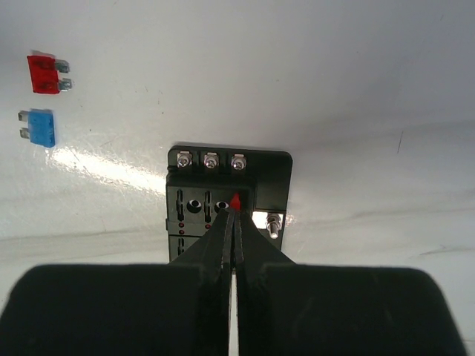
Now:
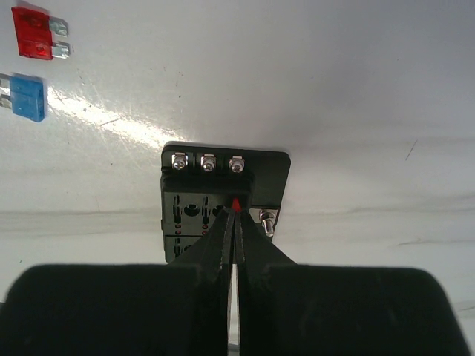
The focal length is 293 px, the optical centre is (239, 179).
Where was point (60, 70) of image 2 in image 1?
[65, 101]
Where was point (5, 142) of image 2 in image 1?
[26, 170]
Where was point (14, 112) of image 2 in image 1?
[31, 141]
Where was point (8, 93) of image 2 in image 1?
[27, 125]
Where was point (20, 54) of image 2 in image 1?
[34, 92]
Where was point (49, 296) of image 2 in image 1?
on the gripper
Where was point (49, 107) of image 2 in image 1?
[58, 134]
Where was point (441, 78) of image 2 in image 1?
[409, 65]
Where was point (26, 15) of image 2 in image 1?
[37, 61]
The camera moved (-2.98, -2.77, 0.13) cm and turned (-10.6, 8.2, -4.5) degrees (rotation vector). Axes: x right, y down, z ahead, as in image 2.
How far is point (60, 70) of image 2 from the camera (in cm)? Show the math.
Same point in image 1: (65, 101)
Lens distortion: small
Without the rotation = (65, 101) rotated by (10.6, -8.2, 4.5) degrees = (-5, 8)
Parallax in x = -5 - 60 = -65 px
Pixels from centre = -5 - 239 = -244 px
Depth = (focal length * move right - pixels from centre * move ahead) / parallax = (293 * (-2.98) - (-244) * 0.13) / (-65) = (-873.14 - (-31.72)) / (-65) = -841.42 / (-65) = 12.9 cm
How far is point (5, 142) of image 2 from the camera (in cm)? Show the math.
Same point in image 1: (26, 170)
Lens distortion: small
Without the rotation = (26, 170) rotated by (10.6, -8.2, 4.5) degrees = (-51, 88)
Parallax in x = -51 - 5 = -56 px
Pixels from centre = -51 - 239 = -290 px
Depth = (focal length * move right - pixels from centre * move ahead) / parallax = (293 * (-2.98) - (-290) * 0.13) / (-56) = (-873.14 - (-37.7)) / (-56) = -835.44 / (-56) = 14.9 cm
